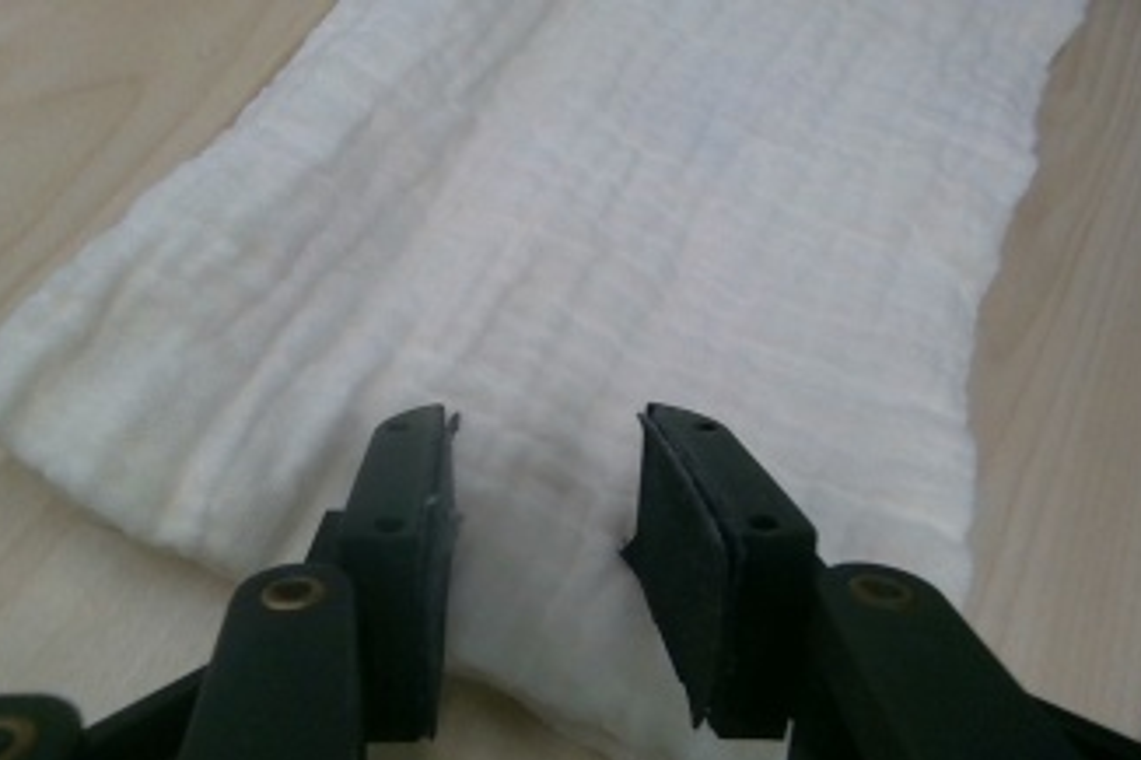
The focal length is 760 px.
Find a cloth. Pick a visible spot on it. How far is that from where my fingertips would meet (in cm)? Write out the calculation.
Where the fingertips would meet: at (537, 471), depth ≈ 11.4 cm
Cloth: at (642, 229), depth ≈ 14.7 cm
Forward = object depth - fingertip depth = 14.7 - 11.4 = 3.3 cm
Right of the fingertips ≈ 2.3 cm
Down from the fingertips ≈ -4.4 cm
Total distance = sqrt(forward^2 + right^2 + down^2) = sqrt(3.3^2 + 2.3^2 + (-4.4)^2) = 6.0 cm
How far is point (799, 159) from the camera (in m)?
0.163
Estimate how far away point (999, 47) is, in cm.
19.8
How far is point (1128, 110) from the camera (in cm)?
20.1
